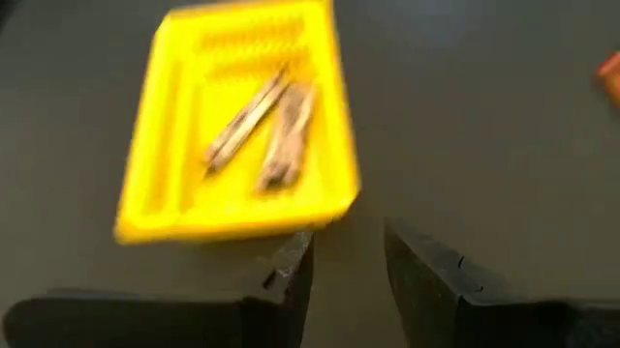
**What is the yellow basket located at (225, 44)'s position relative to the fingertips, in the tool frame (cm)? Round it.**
Roughly 7 cm to the left, 7 cm up and 14 cm forward.

